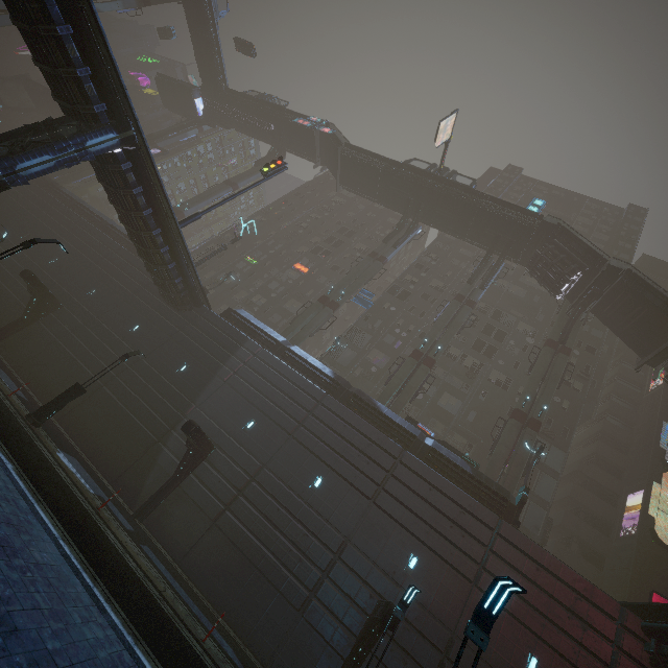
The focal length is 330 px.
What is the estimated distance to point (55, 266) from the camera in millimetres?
29219

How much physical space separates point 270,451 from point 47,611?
45.0 feet

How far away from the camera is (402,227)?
40531 millimetres

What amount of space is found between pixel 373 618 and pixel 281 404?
11765 millimetres

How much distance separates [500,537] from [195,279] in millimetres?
25197

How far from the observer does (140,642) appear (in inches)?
326

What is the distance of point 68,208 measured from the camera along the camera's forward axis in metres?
34.2

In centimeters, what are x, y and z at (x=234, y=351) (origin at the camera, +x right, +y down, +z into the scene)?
(-720, 124, 2411)

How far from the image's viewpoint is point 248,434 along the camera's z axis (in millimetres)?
20625

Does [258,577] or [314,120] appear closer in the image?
[258,577]

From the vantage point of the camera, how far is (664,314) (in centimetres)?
2611

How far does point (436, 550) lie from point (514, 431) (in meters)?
12.6

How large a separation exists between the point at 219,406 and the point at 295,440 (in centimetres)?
555

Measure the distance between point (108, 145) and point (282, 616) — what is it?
23.9m

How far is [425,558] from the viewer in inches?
669

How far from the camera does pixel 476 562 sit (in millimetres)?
16844

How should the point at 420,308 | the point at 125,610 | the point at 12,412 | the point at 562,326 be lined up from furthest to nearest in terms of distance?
the point at 420,308 → the point at 562,326 → the point at 12,412 → the point at 125,610

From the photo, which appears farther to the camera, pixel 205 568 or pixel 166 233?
pixel 166 233

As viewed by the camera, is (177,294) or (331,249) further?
(331,249)

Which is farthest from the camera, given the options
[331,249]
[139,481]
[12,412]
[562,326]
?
[331,249]

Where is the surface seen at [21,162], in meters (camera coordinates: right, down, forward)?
(-13.21, -7.26, 14.12)

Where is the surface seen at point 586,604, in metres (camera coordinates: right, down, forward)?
(11.99, 12.89, 15.89)

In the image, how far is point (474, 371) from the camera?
37094 mm
